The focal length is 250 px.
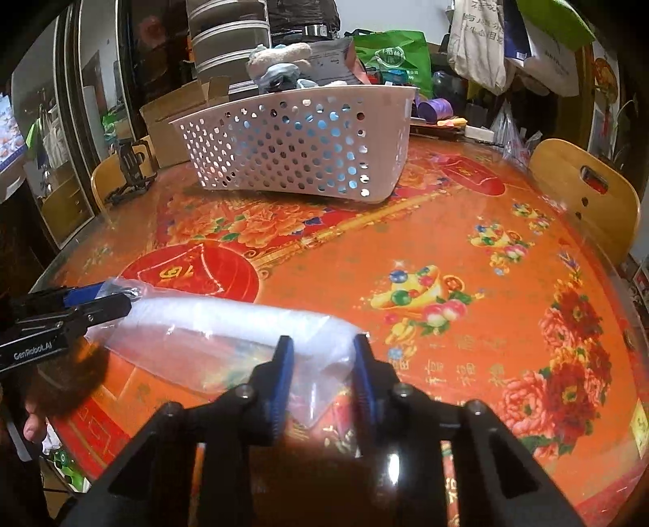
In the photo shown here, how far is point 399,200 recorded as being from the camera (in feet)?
0.837

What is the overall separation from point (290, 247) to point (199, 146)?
195mm

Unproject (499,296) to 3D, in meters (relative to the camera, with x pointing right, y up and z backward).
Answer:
(0.132, -0.013, -0.150)

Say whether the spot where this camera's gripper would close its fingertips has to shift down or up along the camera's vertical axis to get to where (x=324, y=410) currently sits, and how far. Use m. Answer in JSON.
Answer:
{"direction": "down", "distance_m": 0.031}

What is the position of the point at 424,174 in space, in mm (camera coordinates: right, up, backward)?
(146, 146, -309)

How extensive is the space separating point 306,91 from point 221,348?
207 mm

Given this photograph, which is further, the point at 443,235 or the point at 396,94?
the point at 443,235

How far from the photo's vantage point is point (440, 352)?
0.128 meters

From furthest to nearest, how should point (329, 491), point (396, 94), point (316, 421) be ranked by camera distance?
point (396, 94)
point (316, 421)
point (329, 491)

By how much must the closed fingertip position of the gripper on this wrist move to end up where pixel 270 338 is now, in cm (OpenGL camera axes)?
(-3.0, 0.2, -0.8)

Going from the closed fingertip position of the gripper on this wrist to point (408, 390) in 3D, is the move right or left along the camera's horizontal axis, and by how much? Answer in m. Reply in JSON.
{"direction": "right", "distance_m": 0.029}

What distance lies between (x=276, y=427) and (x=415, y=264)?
0.505ft

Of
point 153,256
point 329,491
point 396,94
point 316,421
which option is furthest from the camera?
point 153,256

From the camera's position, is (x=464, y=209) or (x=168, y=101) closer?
(x=464, y=209)

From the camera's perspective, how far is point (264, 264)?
19.9 cm

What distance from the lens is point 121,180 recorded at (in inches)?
19.90

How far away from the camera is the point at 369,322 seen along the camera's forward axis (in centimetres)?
15.0

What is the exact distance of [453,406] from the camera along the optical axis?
7.0 cm

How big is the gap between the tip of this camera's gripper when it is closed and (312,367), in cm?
1.2

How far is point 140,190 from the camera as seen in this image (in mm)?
402

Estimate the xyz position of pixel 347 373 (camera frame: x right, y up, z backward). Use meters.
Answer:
(0.014, -0.050, -0.122)

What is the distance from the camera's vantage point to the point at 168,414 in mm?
60

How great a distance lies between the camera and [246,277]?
0.190 metres

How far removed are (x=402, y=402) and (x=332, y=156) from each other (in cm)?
20.8

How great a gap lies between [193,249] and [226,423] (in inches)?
8.21

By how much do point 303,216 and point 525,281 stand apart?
0.218 metres
